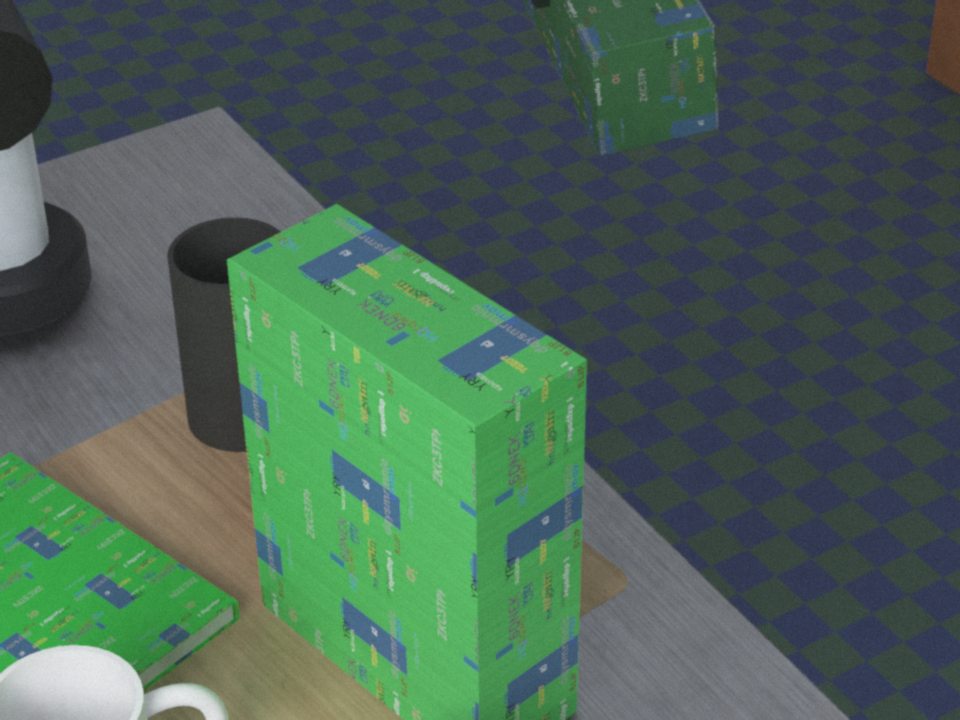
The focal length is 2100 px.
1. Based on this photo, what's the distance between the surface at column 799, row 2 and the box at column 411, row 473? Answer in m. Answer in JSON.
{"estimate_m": 2.64}
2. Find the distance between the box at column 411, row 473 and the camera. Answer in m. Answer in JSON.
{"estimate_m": 0.91}
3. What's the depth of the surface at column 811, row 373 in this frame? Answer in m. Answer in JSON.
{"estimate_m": 2.65}
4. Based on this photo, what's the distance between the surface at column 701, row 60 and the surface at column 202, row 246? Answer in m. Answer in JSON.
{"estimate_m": 0.34}
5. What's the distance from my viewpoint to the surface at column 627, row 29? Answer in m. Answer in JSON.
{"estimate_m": 1.28}
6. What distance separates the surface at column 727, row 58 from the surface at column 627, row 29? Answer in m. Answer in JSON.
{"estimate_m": 2.03}
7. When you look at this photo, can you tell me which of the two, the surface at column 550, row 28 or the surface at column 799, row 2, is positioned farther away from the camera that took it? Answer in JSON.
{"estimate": "surface at column 799, row 2"}
